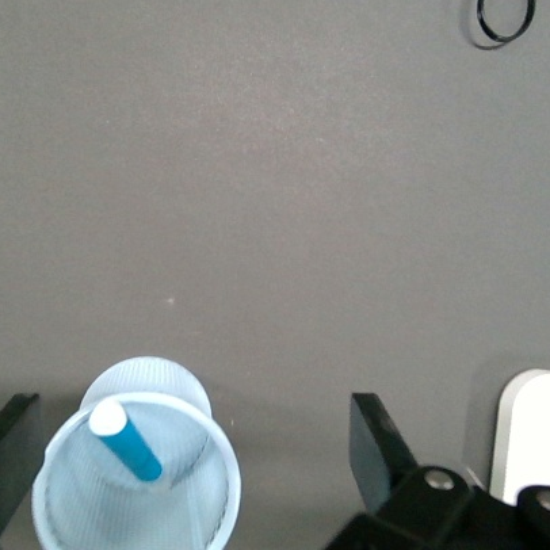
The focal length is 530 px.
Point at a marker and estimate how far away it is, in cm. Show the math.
Location: (123, 440)
Edge pixels: (113, 453), (140, 432)
Span in the image = √((140 − 113)² + (453 − 432)²) = 34 px
Physical span ≈ 1.5 cm
Distance from the camera = focal length × physical span ÷ span in the image = 530 × 1.5 ÷ 34 = 23.4 cm
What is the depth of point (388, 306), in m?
0.339
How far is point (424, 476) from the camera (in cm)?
10.5
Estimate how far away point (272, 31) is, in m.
0.332
